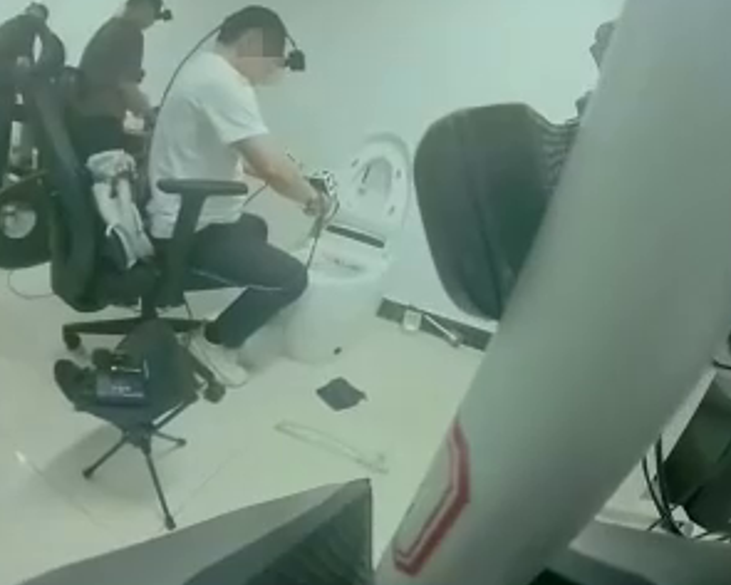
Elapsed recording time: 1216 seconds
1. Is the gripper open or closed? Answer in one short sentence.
The gripper looks open, with a gap between its dark parts.
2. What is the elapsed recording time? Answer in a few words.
1216 seconds
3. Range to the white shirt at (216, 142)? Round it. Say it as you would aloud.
Three feet.
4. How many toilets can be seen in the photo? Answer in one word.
One
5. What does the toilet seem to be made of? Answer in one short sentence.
The toilet seems to be made of glossy white ceramic.
